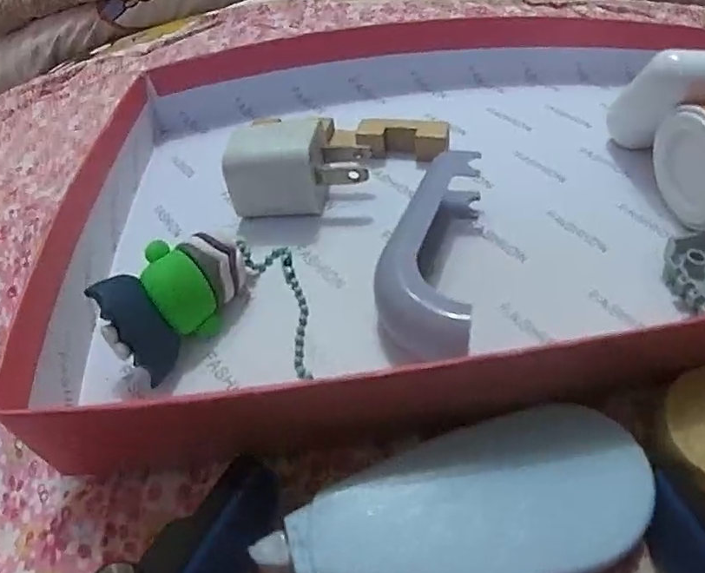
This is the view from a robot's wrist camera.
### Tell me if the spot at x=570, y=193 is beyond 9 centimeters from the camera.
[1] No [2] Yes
[2]

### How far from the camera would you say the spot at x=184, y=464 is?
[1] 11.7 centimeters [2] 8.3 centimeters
[1]

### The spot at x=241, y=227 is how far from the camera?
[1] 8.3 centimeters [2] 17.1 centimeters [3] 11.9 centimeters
[2]

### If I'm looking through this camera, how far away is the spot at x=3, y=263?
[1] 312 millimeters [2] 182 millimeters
[2]

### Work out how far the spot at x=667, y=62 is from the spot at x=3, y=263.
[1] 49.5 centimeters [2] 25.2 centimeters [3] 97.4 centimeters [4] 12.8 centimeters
[2]

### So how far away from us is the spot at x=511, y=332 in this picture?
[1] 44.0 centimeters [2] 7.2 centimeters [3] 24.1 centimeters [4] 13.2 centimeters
[4]

